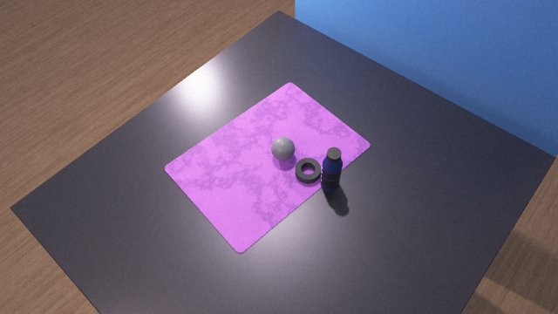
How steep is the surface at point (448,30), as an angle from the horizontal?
approx. 90 degrees

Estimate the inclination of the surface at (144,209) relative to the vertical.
approx. 90 degrees

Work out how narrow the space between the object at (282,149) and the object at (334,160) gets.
approx. 8 cm

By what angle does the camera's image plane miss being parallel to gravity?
approx. 56 degrees

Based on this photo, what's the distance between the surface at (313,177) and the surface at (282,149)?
approx. 10 cm

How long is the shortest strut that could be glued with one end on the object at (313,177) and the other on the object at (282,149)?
approx. 2 cm

